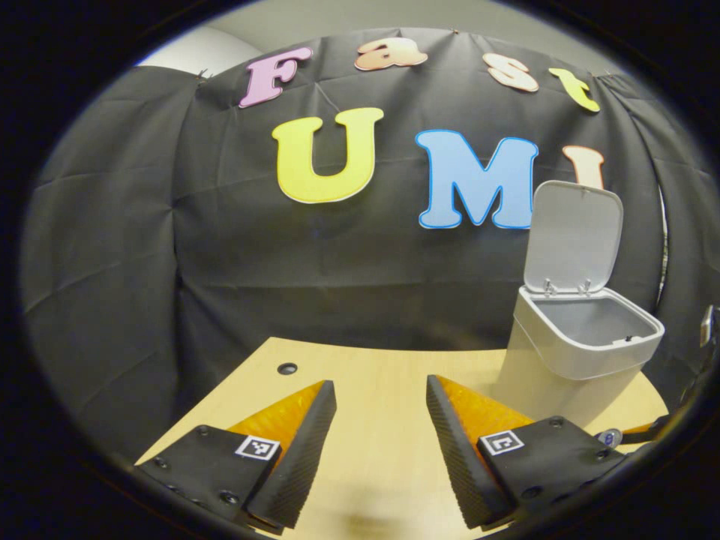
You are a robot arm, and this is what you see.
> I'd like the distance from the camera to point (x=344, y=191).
about 646 millimeters
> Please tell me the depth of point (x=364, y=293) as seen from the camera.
about 703 millimeters
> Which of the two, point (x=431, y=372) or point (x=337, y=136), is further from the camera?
point (x=337, y=136)
